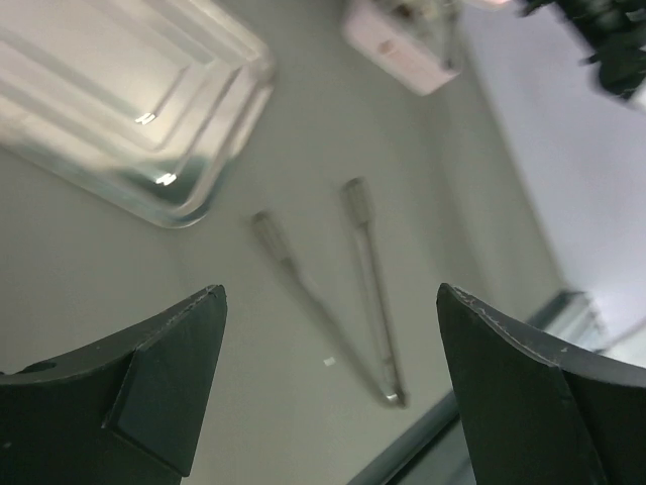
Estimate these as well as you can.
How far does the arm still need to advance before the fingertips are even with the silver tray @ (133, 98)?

26.3 cm

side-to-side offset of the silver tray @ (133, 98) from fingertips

left by 19.0 cm

